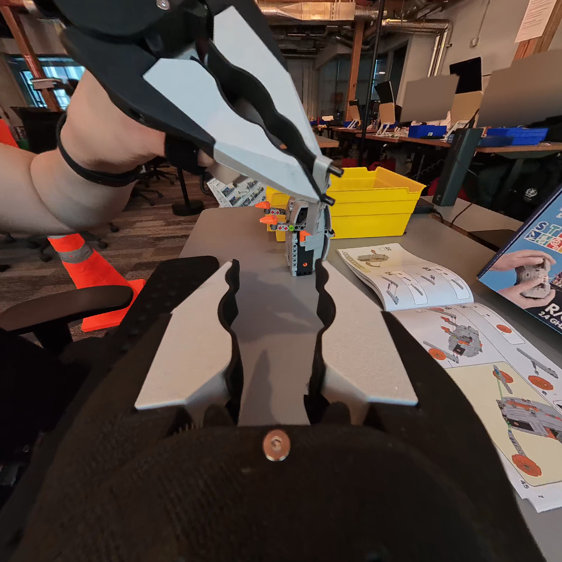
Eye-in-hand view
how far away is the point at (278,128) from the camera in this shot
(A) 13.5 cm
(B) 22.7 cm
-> (A)
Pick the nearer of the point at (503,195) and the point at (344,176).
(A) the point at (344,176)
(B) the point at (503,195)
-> (A)
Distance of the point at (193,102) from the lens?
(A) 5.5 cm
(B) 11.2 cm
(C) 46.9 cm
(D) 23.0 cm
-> (B)
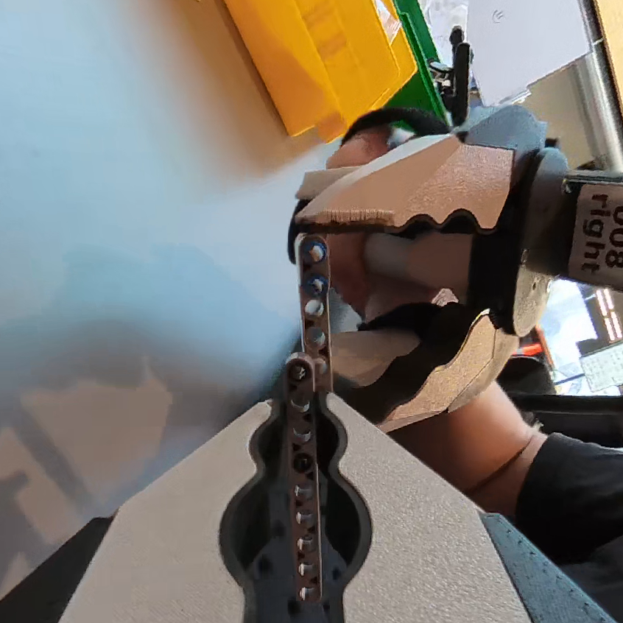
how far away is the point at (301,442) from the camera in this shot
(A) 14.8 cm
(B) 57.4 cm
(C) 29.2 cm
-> (A)
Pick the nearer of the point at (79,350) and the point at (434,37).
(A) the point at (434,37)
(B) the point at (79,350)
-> (B)
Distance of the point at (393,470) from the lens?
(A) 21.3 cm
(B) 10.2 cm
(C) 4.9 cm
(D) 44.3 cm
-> (B)
